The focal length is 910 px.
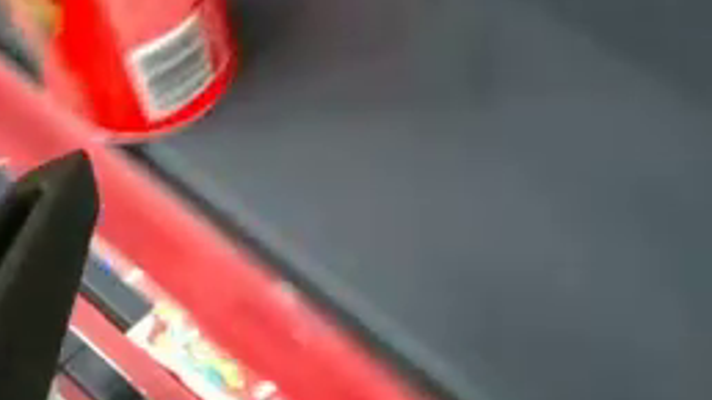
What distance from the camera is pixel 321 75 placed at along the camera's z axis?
1.027 ft

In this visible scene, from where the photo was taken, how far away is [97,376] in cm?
112.8

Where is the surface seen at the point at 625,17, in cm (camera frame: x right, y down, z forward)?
(9.7, -6.5, 32.6)

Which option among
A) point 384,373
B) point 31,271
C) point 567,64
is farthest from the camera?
point 567,64

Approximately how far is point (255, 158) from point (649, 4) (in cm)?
15.5

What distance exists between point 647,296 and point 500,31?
0.358 ft

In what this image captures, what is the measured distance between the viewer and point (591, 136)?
0.300 metres

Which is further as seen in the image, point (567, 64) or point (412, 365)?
point (567, 64)

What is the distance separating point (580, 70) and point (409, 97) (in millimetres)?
61

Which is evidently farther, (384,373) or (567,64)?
(567,64)

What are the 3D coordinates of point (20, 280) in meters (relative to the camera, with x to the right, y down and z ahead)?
(-0.036, 0.009, 0.099)

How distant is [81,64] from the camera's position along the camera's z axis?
271 millimetres

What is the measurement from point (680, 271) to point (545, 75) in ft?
0.270

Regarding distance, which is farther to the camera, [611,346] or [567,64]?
[567,64]

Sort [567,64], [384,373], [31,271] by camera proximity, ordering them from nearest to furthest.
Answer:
[31,271]
[384,373]
[567,64]

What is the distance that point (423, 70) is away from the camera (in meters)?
0.314

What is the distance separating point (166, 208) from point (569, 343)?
13.0cm

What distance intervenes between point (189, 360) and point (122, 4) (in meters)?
0.485

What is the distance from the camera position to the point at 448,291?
271 millimetres

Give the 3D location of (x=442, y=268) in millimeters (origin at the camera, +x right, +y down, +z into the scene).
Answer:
(27, 21, 275)

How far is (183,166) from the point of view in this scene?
293 millimetres

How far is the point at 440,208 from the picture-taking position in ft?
0.938

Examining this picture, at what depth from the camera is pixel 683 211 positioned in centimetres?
28.5
